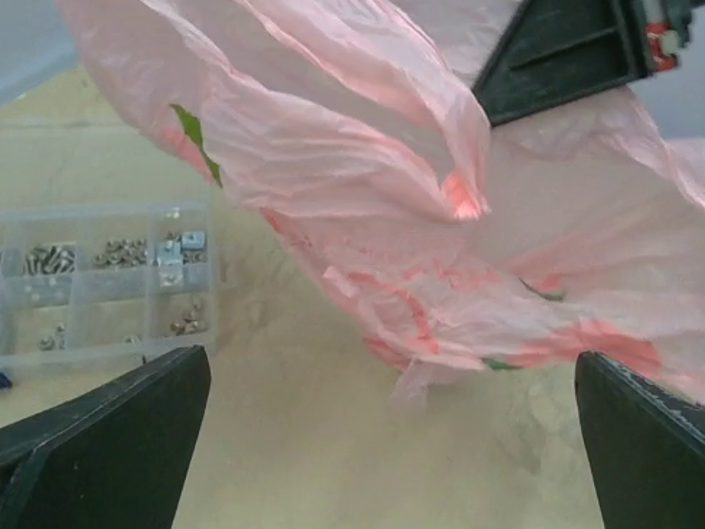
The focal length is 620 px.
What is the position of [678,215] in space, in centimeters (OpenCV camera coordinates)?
(15.1, -2.3, 27.2)

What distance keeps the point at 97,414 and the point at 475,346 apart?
0.752ft

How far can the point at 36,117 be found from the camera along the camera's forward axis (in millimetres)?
633

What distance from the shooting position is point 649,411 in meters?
0.097

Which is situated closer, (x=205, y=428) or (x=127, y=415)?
(x=127, y=415)

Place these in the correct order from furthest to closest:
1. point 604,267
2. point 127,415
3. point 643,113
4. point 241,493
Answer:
point 241,493 → point 604,267 → point 643,113 → point 127,415

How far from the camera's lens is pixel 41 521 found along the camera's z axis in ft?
0.285

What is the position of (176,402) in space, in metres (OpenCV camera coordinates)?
(-0.036, 0.028, 0.132)

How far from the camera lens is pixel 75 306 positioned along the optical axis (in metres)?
0.509

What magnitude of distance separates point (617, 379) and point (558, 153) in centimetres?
18.7

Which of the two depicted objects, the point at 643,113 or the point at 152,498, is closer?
the point at 152,498

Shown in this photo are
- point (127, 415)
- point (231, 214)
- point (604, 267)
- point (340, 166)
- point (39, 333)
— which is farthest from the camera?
point (231, 214)

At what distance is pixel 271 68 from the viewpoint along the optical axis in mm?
210

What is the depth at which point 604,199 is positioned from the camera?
283 mm

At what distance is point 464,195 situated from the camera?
0.205 meters

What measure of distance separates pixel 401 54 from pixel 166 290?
375 millimetres

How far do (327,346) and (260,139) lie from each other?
12.76 inches

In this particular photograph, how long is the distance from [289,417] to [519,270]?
0.241m

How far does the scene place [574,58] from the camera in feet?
0.849

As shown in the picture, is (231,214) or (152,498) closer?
(152,498)

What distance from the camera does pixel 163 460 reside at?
12.6 centimetres

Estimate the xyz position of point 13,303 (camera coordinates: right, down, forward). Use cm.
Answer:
(-25.8, 3.0, 50.5)

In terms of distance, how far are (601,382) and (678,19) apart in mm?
185
